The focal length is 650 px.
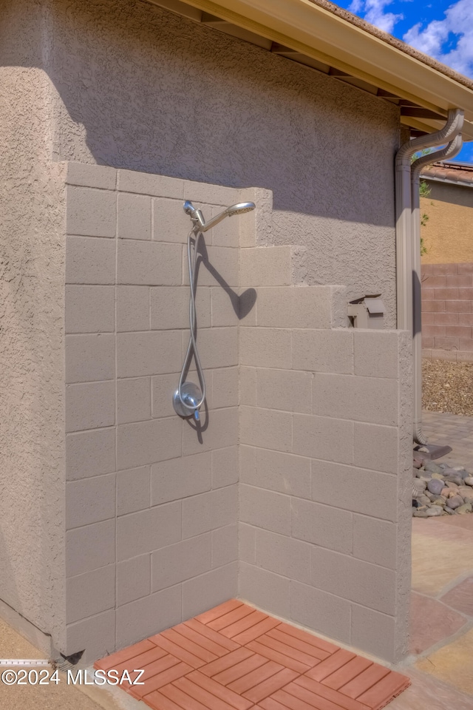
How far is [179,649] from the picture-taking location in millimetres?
3172

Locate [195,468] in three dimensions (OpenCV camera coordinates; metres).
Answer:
(-0.22, 0.60, 3.46)

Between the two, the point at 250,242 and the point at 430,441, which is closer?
the point at 250,242

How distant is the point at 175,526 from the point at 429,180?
1267 cm

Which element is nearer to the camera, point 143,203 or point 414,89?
point 143,203

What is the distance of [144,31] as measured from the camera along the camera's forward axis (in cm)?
356

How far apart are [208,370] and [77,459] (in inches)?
34.8

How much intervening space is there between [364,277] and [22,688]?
379cm

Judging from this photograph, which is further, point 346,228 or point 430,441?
point 430,441

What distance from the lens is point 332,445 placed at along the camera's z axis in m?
3.25

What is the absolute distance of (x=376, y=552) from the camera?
10.0 feet

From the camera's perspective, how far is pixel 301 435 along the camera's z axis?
340 centimetres

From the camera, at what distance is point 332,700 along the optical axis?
2764 mm

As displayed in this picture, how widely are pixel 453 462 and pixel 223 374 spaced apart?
11.9ft

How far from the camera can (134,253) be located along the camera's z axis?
3.17 metres

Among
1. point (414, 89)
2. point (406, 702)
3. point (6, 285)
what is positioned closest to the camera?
point (406, 702)

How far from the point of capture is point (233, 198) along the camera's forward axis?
3641 millimetres

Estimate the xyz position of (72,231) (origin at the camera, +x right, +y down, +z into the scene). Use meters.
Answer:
(-0.74, -0.55, 2.92)

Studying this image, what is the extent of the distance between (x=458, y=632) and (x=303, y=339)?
170 centimetres

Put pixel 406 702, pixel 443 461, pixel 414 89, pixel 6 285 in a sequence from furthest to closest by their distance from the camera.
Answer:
pixel 443 461, pixel 414 89, pixel 6 285, pixel 406 702

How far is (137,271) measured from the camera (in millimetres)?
3178

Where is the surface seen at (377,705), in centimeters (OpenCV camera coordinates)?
(59, 147, 272)

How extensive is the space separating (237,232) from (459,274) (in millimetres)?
8421
